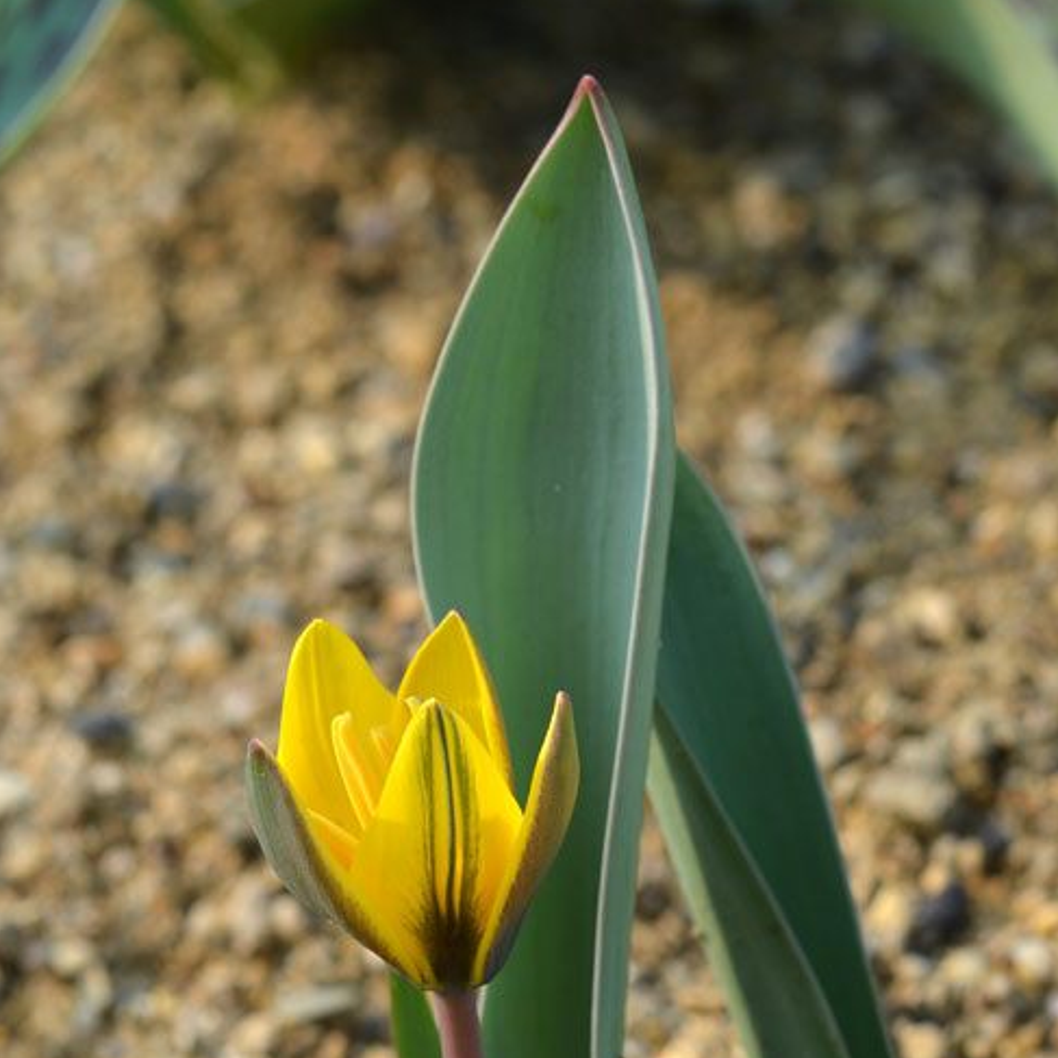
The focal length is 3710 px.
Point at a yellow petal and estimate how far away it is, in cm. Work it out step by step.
Pixel: (533, 837)
Edge pixels: (487, 980), (572, 704)
Apparent size = sqrt((572 - 487)**2 + (980 - 704)**2) = 289 px
True size ~ 2.2 cm
Depth = focal length * true size / apparent size = 3710 * 2.2 / 289 = 28.2 cm
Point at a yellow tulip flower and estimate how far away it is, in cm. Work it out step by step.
Pixel: (409, 804)
Edge pixels: (313, 622), (496, 970)
Apparent size = sqrt((496 - 313)**2 + (970 - 622)**2) = 393 px
True size ~ 3.0 cm
Depth = focal length * true size / apparent size = 3710 * 3.0 / 393 = 28.3 cm
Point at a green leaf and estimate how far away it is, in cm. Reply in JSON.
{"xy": [565, 624], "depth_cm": 31.5}
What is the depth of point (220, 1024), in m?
0.436
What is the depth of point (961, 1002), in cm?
41.7
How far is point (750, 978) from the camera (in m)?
0.322
